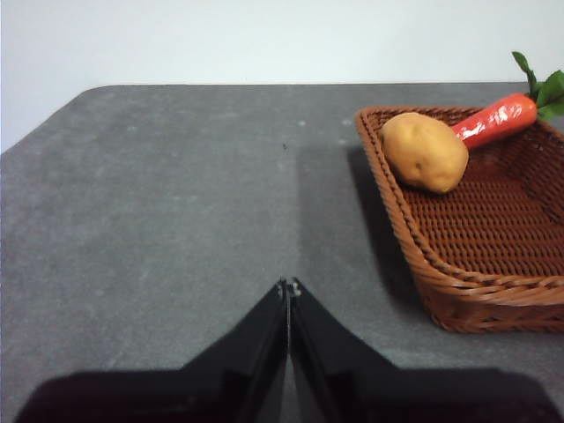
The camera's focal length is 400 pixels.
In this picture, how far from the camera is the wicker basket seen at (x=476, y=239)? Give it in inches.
12.9 in
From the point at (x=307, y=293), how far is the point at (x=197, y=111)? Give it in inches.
21.4 in
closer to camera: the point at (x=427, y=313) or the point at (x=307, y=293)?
the point at (x=307, y=293)
